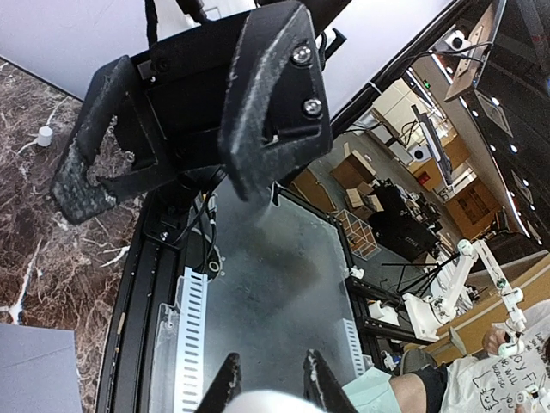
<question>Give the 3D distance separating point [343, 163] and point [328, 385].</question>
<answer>374.1 cm.</answer>
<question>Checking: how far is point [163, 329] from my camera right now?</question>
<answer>33.6 cm.</answer>
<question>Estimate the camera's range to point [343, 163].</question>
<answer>363.8 cm.</answer>
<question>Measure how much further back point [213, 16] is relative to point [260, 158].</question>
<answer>4.9 cm.</answer>
